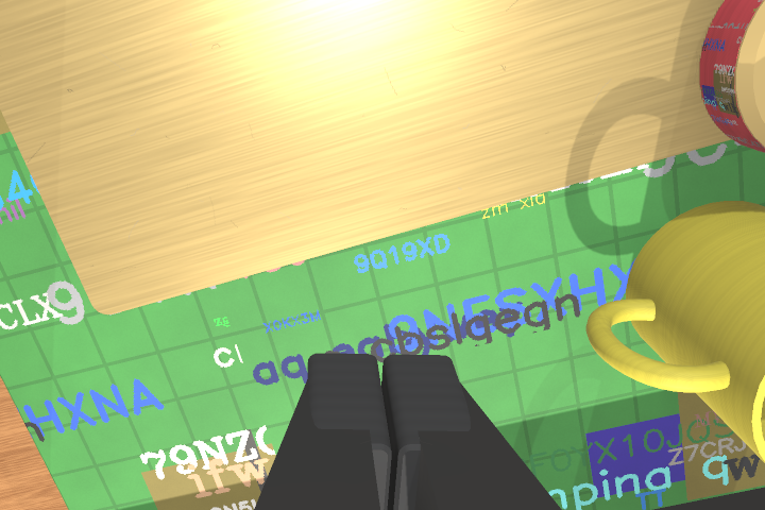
Operator: Pixel (762, 38) is the target. How far do I shift sideways and vertically to align? Write numbers in words.
Robot: right: six inches, up: one inch
Operator: Pixel (604, 79) is the target. How far do I shift sideways and vertically to align? Write numbers in words.
Robot: right: five inches, up: one inch
Operator: Does the mug lie closer than 4 inches to the tips of the claw? True or false?
Robot: false
